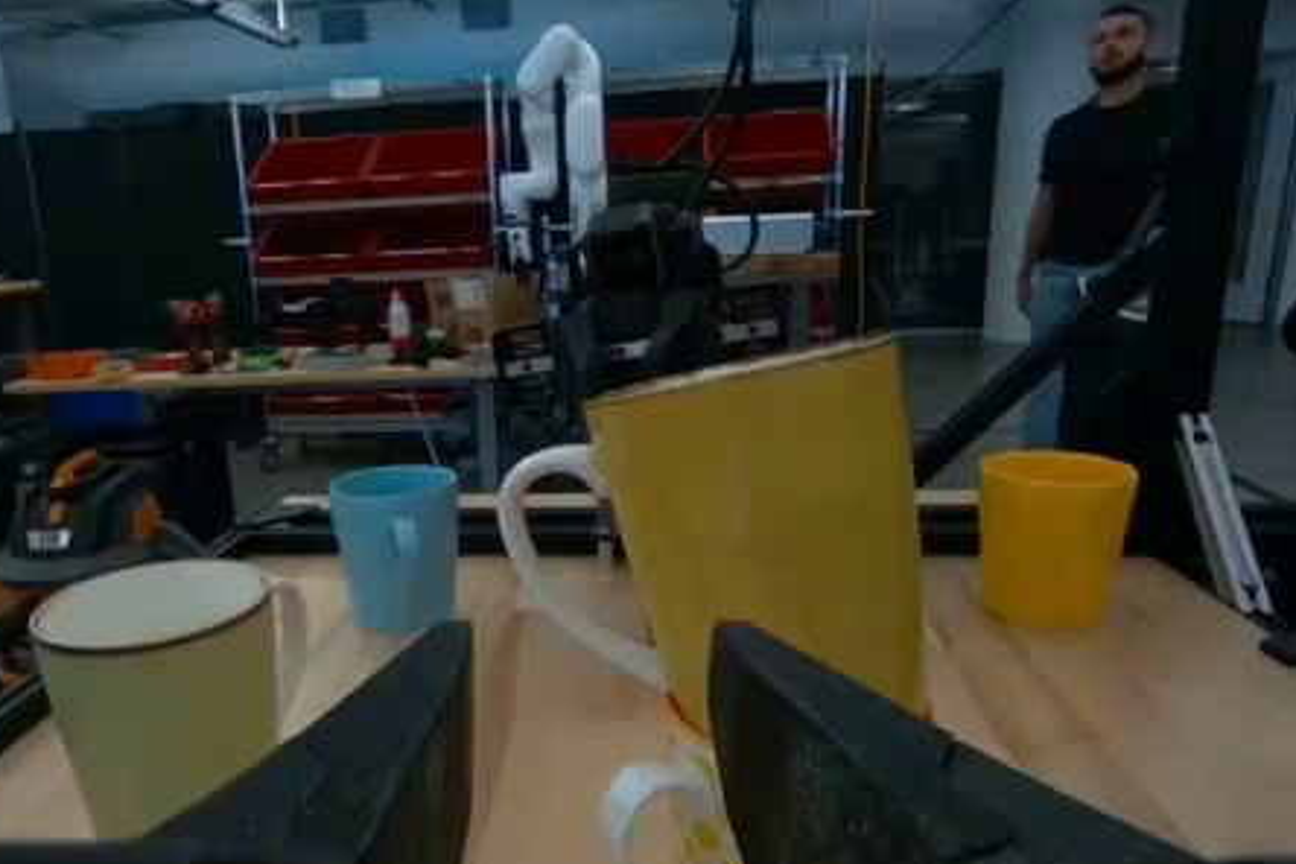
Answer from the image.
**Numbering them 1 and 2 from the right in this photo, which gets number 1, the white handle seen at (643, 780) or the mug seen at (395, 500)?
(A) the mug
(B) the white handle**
B

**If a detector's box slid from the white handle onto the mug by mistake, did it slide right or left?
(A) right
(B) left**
B

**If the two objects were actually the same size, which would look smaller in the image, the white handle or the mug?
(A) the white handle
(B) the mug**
B

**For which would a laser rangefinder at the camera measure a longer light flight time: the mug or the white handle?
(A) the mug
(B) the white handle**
A

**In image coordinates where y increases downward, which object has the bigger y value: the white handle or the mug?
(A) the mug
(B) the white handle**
B

